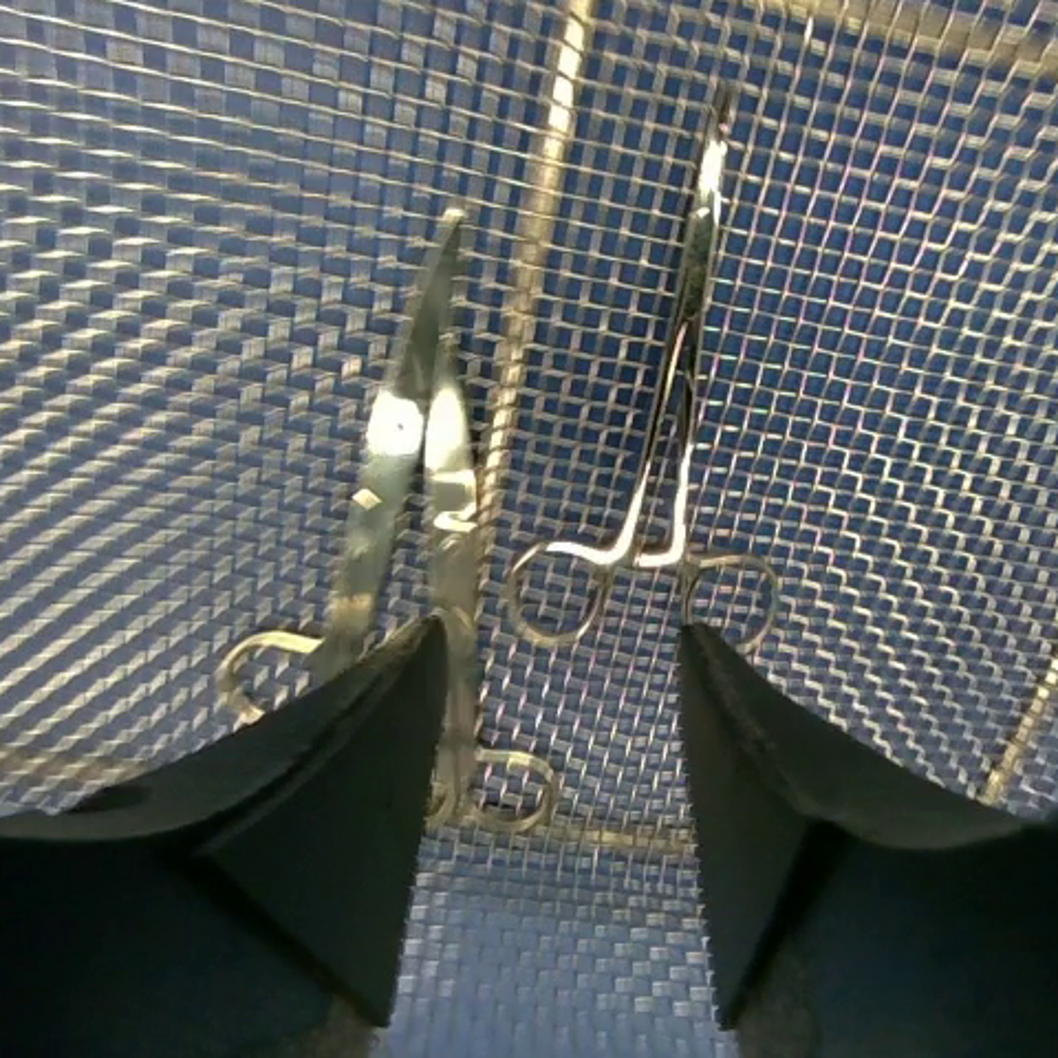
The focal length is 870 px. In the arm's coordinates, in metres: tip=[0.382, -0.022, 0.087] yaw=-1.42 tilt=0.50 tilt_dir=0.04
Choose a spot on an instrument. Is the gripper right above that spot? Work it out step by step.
Instrument: at (624, 552)
Spot straight below the gripper: (560, 519)
Offset right in the image ≈ 0.015 m
Offset up in the image ≈ -0.008 m
Image right, in the arm's axes = (cos(yaw), sin(yaw)) = (cos(-1.42), sin(-1.42)) = (0.150, -0.989)
Image up, in the arm's axes = (-sin(yaw), cos(yaw)) = (0.989, 0.150)
Move = offset right · image right + offset up · image up = 0.015 · (0.150, -0.989) + (-0.008) · (0.989, 0.150) = (-0.006, -0.016) m
Target = tip + move = (0.382, -0.022) + (-0.006, -0.016) = (0.376, -0.038) m
Length of the move = √((-0.006)² + (-0.016)²) = 0.017 m
Lined up (within 0.02 m)? 0.017 < 0.02, so yes
